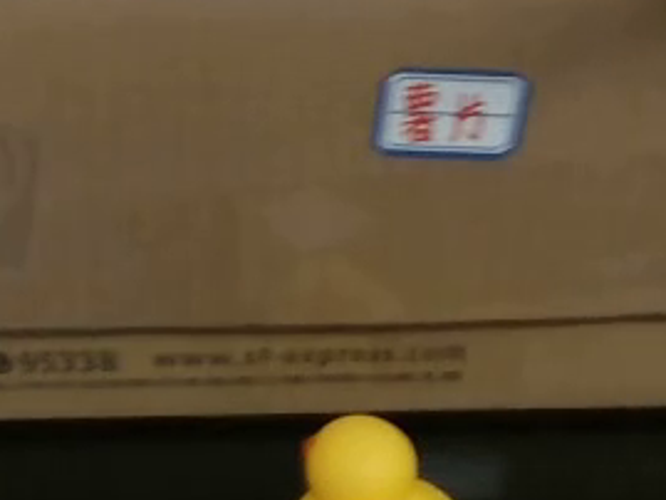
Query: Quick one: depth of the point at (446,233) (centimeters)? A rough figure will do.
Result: 44 centimeters
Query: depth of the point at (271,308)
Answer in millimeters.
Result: 449 millimeters
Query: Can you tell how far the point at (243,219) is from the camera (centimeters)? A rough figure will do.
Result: 43 centimeters
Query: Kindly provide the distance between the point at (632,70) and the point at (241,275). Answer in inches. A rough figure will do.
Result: 5 inches
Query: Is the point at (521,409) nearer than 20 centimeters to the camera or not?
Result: no
